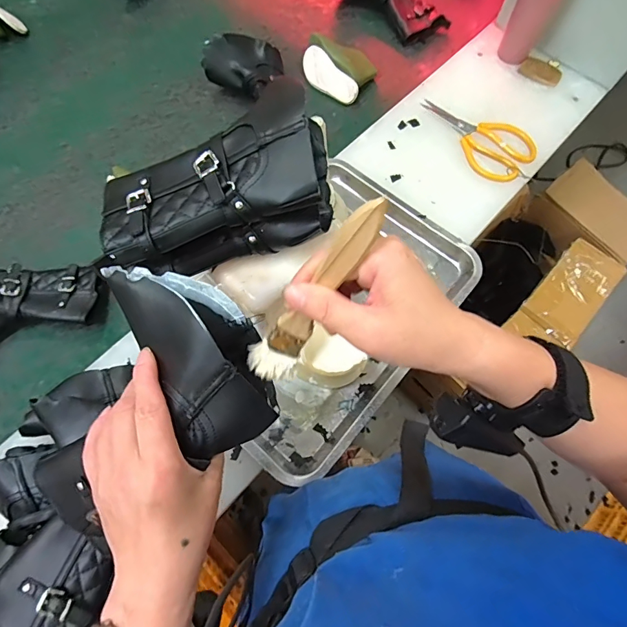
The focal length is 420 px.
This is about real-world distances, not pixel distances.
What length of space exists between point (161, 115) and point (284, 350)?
63.8 cm

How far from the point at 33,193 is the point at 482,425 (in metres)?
0.736

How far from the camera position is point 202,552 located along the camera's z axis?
26.0 cm

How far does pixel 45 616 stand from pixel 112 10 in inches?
38.66

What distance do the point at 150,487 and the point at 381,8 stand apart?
923 millimetres

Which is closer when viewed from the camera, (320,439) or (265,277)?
(265,277)

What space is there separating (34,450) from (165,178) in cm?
34.5

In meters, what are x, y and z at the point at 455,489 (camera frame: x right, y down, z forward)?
(0.117, 0.146, 0.346)

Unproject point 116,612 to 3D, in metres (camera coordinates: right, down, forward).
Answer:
(-0.114, 0.172, 0.241)

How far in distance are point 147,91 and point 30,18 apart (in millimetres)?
308

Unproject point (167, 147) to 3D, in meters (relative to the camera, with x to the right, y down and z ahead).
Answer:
(-0.248, -0.283, 0.712)

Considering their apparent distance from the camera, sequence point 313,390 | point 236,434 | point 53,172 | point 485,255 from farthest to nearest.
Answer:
point 485,255, point 53,172, point 313,390, point 236,434

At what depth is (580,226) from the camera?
46.43 inches

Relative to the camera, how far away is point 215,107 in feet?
2.447

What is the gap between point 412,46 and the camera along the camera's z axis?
0.805 metres

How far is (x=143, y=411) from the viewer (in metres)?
0.255

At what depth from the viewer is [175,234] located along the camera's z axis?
32.7 centimetres

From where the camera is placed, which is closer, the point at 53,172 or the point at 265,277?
the point at 265,277

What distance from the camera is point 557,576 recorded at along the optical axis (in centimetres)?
18.2

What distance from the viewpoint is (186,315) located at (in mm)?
256

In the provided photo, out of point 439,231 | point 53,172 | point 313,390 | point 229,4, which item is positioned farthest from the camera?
point 229,4

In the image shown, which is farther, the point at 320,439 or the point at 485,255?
the point at 485,255

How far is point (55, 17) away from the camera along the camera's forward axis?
0.809 metres
